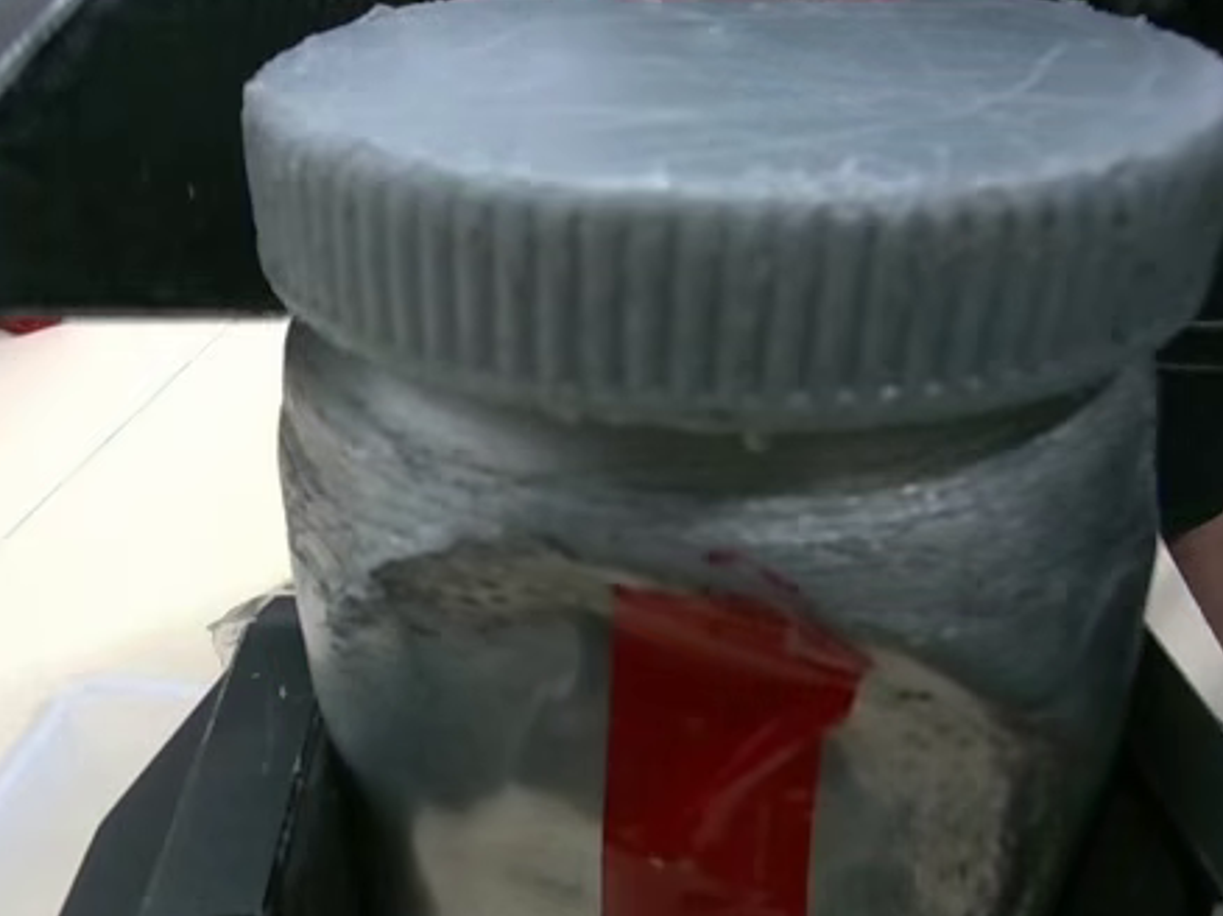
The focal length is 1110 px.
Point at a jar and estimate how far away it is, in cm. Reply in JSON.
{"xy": [727, 772], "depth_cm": 5.7}
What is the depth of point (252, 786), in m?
0.064
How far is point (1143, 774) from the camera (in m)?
0.063
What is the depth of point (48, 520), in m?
0.456
